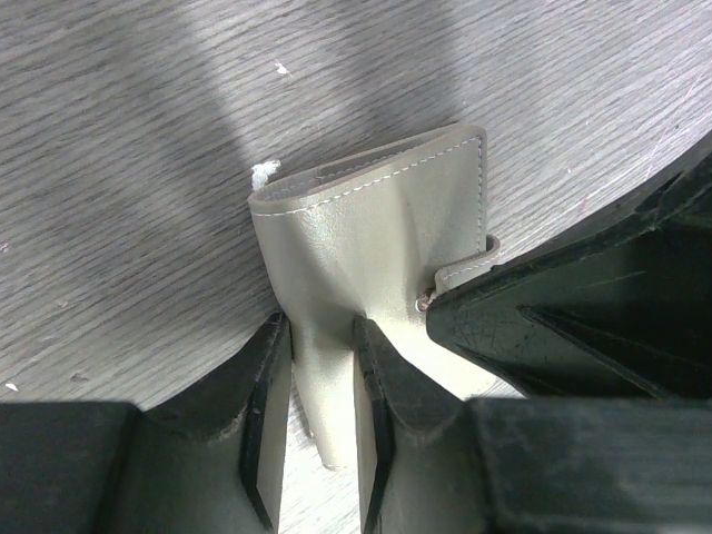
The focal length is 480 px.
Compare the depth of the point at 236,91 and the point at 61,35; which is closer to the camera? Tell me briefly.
Closer: the point at 61,35

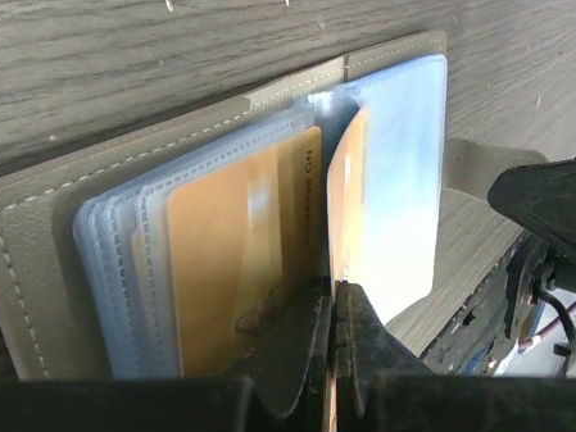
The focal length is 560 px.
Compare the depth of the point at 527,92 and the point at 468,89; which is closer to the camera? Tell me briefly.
Closer: the point at 468,89

